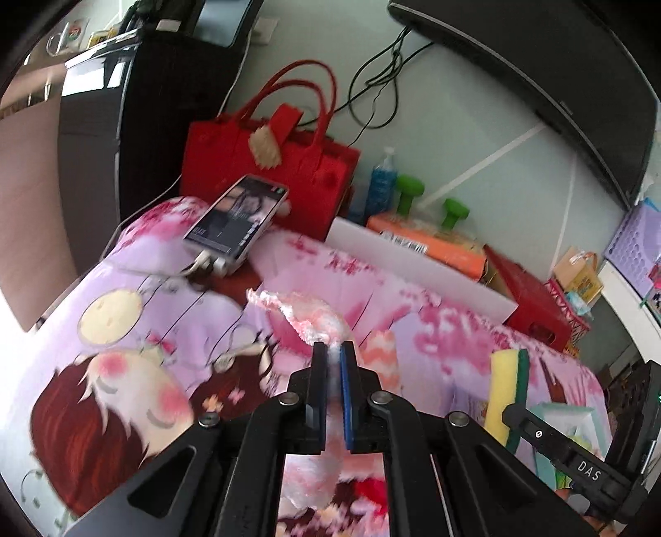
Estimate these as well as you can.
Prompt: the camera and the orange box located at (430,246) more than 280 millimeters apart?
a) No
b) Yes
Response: b) Yes

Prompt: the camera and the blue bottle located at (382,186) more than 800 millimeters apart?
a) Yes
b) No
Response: b) No

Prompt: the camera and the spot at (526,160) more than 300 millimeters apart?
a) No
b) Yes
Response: b) Yes

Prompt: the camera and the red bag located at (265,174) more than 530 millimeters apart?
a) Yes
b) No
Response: b) No

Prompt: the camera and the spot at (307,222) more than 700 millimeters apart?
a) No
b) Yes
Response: a) No

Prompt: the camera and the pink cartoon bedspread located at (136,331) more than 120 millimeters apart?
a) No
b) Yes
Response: b) Yes

